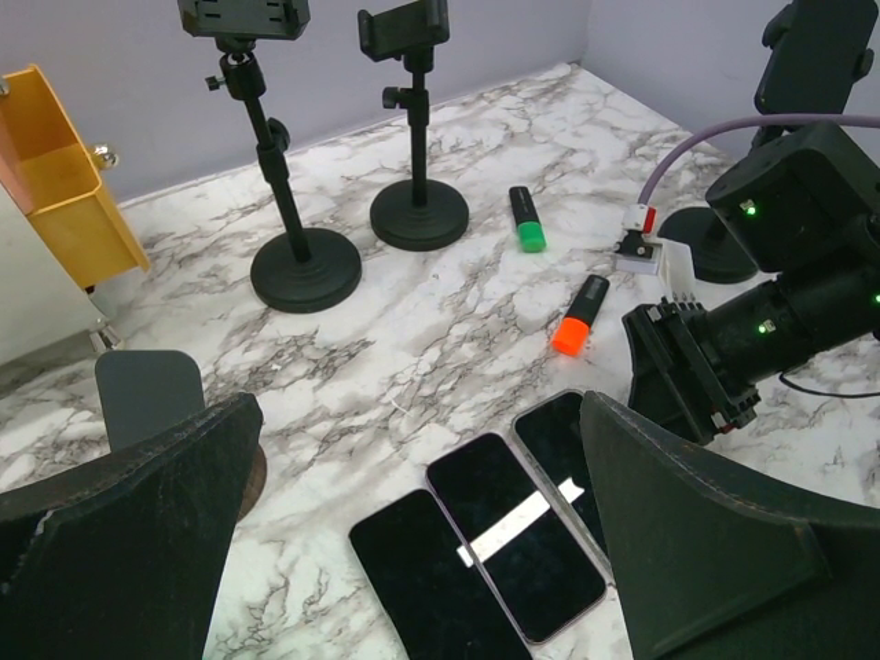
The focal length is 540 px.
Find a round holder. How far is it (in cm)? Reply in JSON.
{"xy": [294, 288], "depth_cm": 52.6}
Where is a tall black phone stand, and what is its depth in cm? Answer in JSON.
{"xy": [420, 213], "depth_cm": 59.7}
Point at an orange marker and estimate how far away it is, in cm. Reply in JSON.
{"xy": [572, 333], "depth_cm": 50.1}
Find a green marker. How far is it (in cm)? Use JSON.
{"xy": [530, 230], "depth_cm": 59.0}
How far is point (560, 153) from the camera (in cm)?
71.1
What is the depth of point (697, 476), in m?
0.087
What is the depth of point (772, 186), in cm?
29.0
